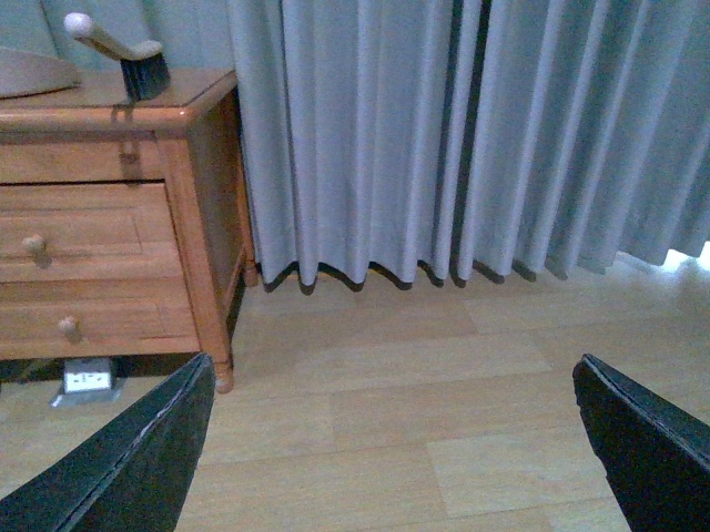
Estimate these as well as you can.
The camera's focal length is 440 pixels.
* **the bare floor seen at x=444, y=421 observed depth:** 768 millimeters
* **dist the spot at x=669, y=27 to the spot at x=6, y=415:** 1377 millimeters
* **distance camera to the spot at x=389, y=172:** 946 millimeters
* **camera-to-spot at x=422, y=246 distance:** 1062 millimeters
* **estimated depth of the spot at x=6, y=415:** 738 millimeters
* **the spot at x=669, y=27 distance to camera:** 825 millimeters
* **farthest of the spot at x=576, y=200 and the spot at x=316, y=124:** The spot at x=576, y=200
